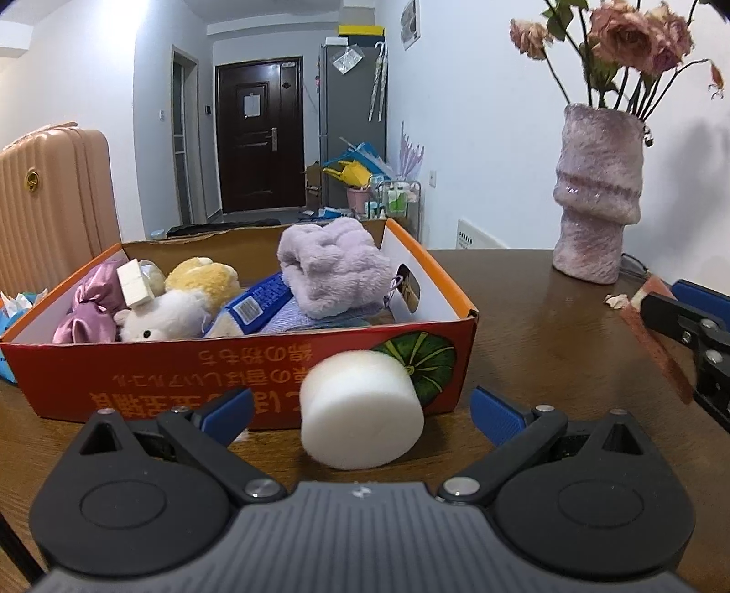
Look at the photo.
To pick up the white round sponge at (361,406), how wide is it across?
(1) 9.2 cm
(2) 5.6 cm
2
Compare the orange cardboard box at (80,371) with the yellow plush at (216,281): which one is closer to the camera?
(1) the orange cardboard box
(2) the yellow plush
1
